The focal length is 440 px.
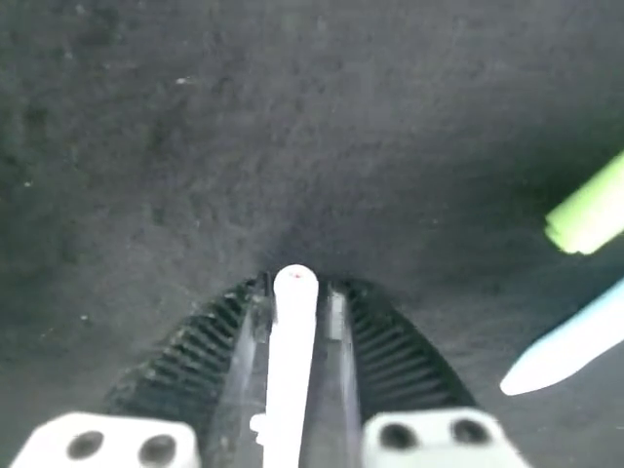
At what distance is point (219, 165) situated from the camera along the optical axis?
10.2 cm

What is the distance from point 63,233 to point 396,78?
92 millimetres

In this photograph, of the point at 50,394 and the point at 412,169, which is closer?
the point at 412,169

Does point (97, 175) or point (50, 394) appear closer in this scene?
point (97, 175)

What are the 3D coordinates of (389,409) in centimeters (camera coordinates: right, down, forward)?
(1.6, 3.4, 8.4)

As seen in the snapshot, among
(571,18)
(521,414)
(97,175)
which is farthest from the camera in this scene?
(521,414)

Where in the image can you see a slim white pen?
(293, 341)

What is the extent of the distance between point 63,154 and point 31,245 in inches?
1.27

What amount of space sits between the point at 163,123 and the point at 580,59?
0.085m

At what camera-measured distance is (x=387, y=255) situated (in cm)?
11.4

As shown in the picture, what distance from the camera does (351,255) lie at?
0.374 ft

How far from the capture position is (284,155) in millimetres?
99

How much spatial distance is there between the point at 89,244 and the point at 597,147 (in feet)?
0.406

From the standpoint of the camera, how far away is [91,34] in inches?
3.44

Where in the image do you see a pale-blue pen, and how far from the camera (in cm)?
(565,341), 12.1 cm

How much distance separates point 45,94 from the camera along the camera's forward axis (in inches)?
3.74

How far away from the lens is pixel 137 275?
124 millimetres

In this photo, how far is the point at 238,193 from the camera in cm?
10.6

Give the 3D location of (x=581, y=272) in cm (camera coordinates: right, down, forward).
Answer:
(6.9, 1.1, 11.1)
